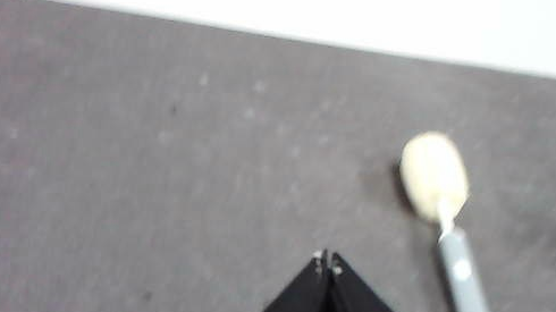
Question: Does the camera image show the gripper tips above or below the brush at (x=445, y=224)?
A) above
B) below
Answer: B)

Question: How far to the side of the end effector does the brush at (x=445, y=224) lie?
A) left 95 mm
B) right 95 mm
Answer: B)

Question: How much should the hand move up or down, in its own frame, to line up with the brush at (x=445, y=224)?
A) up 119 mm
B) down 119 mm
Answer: B)

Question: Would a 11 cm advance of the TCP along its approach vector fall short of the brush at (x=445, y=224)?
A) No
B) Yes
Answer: B)

